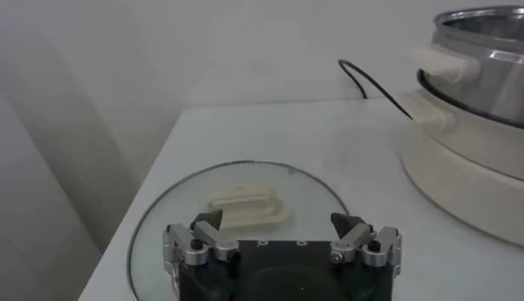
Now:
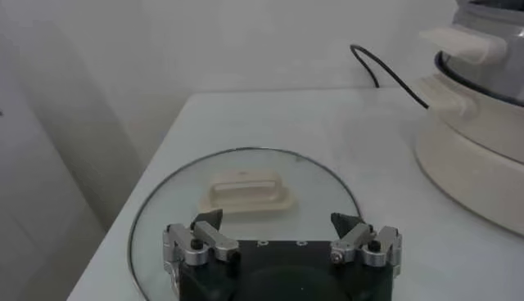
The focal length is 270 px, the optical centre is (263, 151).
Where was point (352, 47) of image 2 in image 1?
[340, 62]
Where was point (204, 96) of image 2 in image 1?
[197, 110]
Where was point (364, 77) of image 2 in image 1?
[352, 89]
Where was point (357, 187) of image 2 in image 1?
[349, 198]
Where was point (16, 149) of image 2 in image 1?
[9, 167]
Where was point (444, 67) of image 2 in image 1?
[425, 82]
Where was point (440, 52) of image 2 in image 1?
[421, 70]
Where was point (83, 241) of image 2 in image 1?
[76, 258]
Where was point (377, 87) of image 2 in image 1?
[365, 98]
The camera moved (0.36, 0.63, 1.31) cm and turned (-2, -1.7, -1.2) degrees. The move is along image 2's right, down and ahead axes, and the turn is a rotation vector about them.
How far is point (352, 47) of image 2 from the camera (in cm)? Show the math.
In image 1: (340, 62)
Lens distortion: small
With the camera's turn undone = (340, 62) rotated by (2, 1.7, 1.2) degrees = (352, 52)
Shift in y = 52 - 47 = 5 px, too small to triangulate
Depth by eye: about 54.7 cm
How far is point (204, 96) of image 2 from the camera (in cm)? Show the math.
In image 1: (197, 110)
Lens distortion: small
With the camera's turn undone = (197, 110) rotated by (2, 1.7, 1.2) degrees = (206, 99)
Shift in y = 99 - 96 = 3 px, too small to triangulate
Depth by eye: about 63.6 cm
